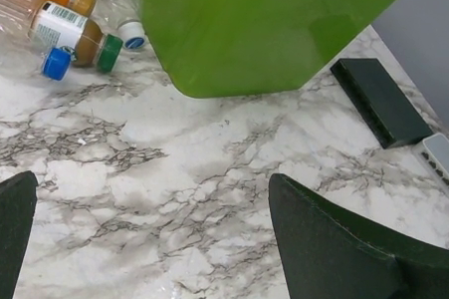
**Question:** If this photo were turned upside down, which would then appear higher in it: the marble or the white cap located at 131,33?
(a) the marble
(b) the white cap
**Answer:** a

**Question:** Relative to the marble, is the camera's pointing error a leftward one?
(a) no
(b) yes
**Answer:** a

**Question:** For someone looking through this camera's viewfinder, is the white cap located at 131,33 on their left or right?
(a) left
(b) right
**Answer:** a

